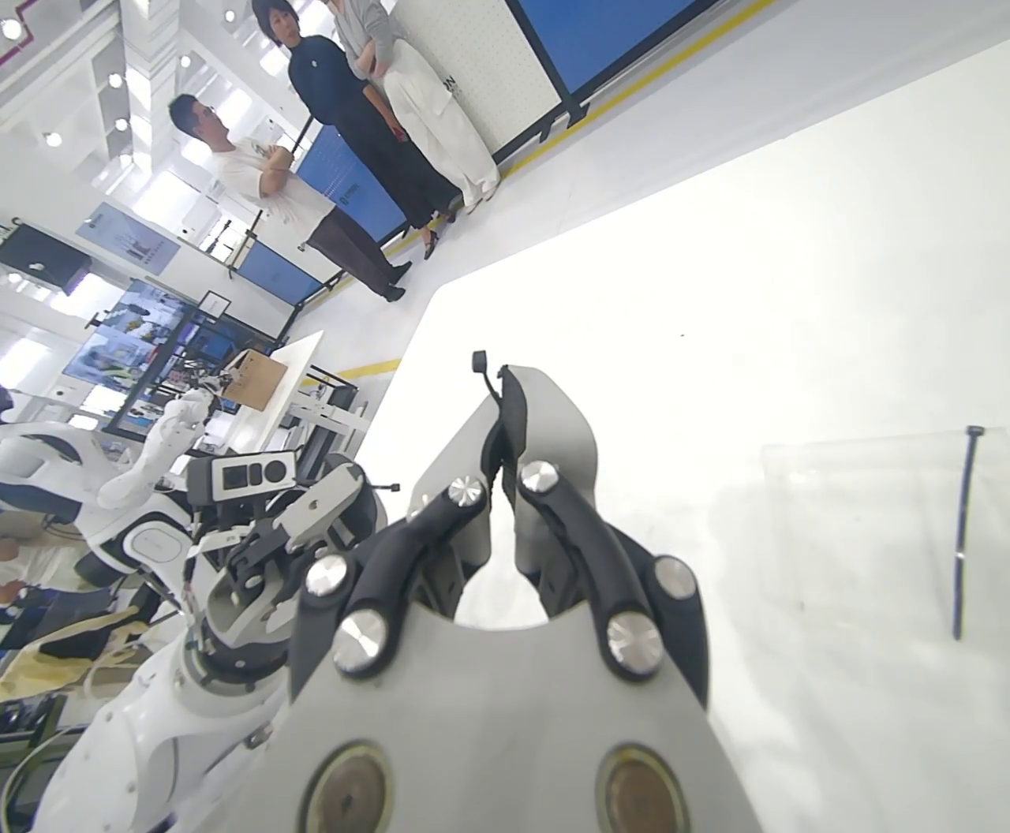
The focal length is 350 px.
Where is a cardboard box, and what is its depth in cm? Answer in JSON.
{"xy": [254, 371], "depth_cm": 151.7}
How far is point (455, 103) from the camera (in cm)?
207.4
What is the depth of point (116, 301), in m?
3.314
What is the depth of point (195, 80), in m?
3.463
